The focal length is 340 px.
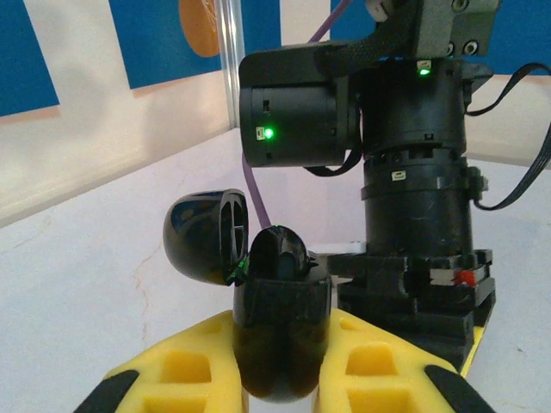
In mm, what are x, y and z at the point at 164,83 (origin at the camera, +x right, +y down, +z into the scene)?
(-216, -232, 647)

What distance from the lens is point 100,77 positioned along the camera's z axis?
1.775 feet

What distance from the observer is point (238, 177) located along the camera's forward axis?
1.777ft

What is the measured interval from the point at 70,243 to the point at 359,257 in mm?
368

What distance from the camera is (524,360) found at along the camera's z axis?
0.235 meters

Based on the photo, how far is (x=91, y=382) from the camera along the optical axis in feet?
0.779

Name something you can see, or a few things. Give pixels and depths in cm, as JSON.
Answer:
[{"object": "lid", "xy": [207, 237], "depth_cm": 6.5}, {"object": "case", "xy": [280, 318], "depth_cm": 6.3}]

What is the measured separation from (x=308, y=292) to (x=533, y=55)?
63.8 cm

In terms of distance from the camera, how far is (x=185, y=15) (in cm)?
65.8

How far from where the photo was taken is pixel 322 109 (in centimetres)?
18.1

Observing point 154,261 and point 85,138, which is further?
point 85,138

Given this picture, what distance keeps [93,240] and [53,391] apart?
7.83 inches

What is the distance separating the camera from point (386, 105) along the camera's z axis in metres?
0.183

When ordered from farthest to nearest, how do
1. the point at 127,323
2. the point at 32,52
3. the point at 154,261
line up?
the point at 32,52, the point at 154,261, the point at 127,323

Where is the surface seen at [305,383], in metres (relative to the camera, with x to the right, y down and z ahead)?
(0.006, 0.036, 0.067)

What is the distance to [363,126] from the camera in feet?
0.660

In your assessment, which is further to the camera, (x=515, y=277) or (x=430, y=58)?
(x=515, y=277)

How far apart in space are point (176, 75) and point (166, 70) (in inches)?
0.93
